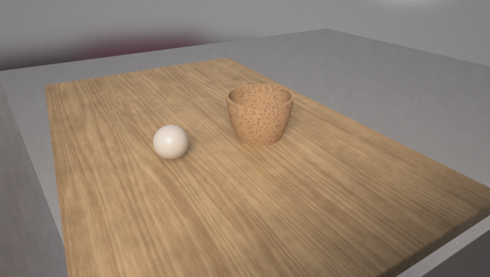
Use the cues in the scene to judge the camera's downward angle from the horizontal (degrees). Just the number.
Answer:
29
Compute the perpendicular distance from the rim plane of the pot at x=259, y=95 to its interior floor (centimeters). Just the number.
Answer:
9.0
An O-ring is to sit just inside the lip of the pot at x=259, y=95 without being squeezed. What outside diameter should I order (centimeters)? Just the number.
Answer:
13.2
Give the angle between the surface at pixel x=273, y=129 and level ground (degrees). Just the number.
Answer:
77
